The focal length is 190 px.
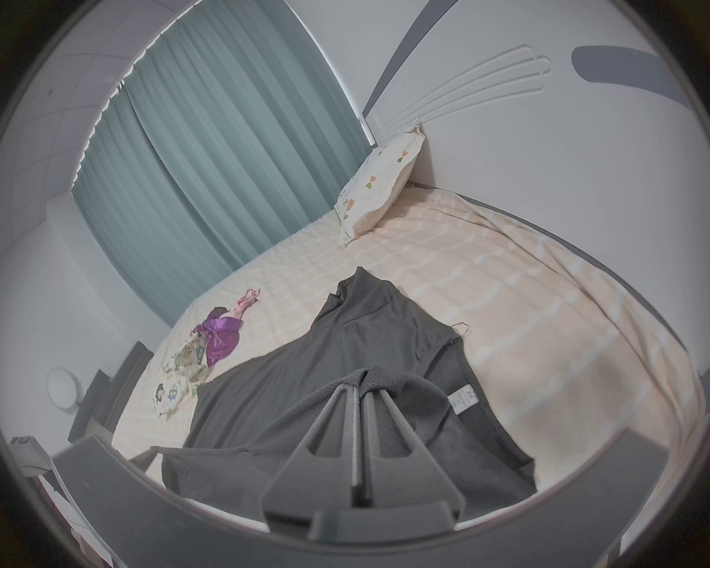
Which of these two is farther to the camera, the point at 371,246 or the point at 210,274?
the point at 210,274

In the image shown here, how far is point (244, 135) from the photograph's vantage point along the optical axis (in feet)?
3.581

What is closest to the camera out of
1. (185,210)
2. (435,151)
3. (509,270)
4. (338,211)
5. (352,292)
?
(509,270)

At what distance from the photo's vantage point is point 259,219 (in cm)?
148.3

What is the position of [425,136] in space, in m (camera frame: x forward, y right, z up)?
(0.448, 0.205, 0.424)

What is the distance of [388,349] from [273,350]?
268 millimetres

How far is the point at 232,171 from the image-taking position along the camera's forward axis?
4.032 ft

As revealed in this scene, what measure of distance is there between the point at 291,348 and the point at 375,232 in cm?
40.9

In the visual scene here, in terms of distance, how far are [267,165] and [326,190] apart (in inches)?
20.08

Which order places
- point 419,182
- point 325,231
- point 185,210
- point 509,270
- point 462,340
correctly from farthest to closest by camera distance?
point 185,210 > point 325,231 > point 419,182 > point 509,270 > point 462,340

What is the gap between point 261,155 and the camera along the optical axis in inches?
47.54

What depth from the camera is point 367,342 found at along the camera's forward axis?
11.25 inches

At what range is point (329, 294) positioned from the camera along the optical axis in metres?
0.386

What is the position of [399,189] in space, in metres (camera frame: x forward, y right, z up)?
(0.555, 0.142, 0.297)

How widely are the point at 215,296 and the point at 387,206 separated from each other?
3.959 feet

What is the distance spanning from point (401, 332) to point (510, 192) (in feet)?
1.091

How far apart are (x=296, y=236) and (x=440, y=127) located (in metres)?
0.951

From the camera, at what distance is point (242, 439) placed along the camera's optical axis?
0.238 metres

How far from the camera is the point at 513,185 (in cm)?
26.0

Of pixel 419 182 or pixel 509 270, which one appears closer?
pixel 509 270

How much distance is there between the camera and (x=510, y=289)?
229mm

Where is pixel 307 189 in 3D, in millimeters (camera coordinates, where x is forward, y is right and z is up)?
(1420, -372, 761)

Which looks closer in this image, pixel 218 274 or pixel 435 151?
pixel 435 151
